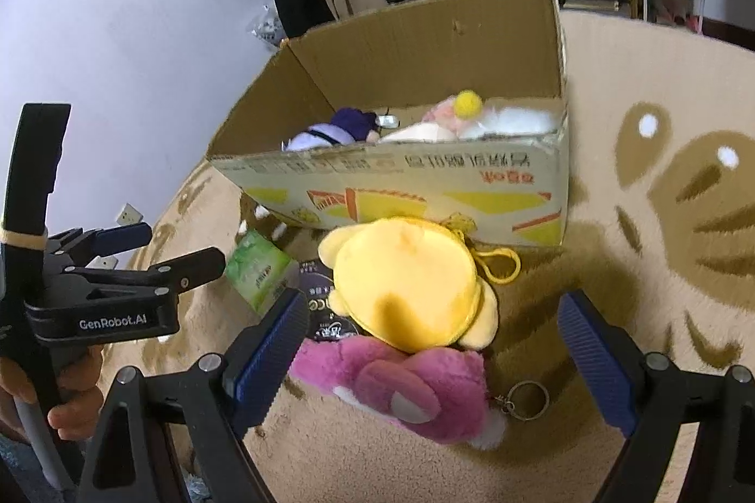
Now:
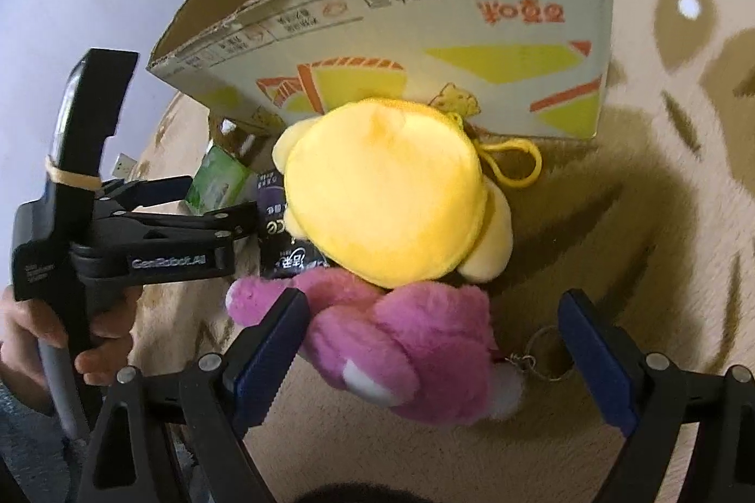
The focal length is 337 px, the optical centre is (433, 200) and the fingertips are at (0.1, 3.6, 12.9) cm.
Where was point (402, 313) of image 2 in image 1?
[427, 363]
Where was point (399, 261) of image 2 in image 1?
[418, 333]
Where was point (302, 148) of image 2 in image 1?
[349, 249]
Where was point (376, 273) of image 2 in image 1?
[401, 341]
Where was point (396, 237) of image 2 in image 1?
[416, 316]
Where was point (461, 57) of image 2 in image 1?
[467, 198]
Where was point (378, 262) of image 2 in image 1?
[402, 333]
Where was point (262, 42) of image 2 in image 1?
[323, 170]
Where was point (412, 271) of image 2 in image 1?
[427, 341]
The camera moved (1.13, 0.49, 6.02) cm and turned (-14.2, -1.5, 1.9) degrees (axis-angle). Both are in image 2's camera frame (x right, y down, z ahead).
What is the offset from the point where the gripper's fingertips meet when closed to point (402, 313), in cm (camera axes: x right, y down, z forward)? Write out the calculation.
Match in image 1: (427, 363)
Lens distortion: too large to triangulate
Depth ~ 10.4 cm
Right of the camera = (x - centre x) * depth / focal length = (402 - 433) * 10.4 / 337 = -1.0 cm
Down from the camera = (y - centre y) * depth / focal length = (313 - 200) * 10.4 / 337 = 3.5 cm
Offset = (right, down, depth) - fingertips = (-1.0, 3.5, 10.4) - (0.1, 3.6, 12.9) = (-1.1, -0.1, -2.5) cm
Would closing now pinch that exact spot? yes
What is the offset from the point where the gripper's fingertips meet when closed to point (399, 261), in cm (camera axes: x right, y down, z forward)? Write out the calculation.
Match in image 1: (418, 333)
Lens distortion: small
Without the rotation = (418, 333) rotated by (14.2, 1.5, -1.9) degrees = (430, 244)
Shift in x = 430 - 399 = 31 px
Pixels from centre = 430 - 433 = -3 px
Depth = (focal length * move right - pixels from centre * move ahead) / shift = (337 * 1.13 - (-3) * 6.02) / 31 = (380.81 - (-18.06)) / 31 = 398.87 / 31 = 12.9 cm
Right of the camera = (x - centre x) * depth / focal length = (399 - 433) * 12.9 / 337 = -1.3 cm
Down from the camera = (y - centre y) * depth / focal length = (261 - 200) * 12.9 / 337 = 2.3 cm
Offset = (right, down, depth) - fingertips = (-1.3, 2.3, 12.9) - (0.1, 3.6, 12.9) = (-1.4, -1.3, 0.0) cm
Would closing now pinch that exact spot? maybe
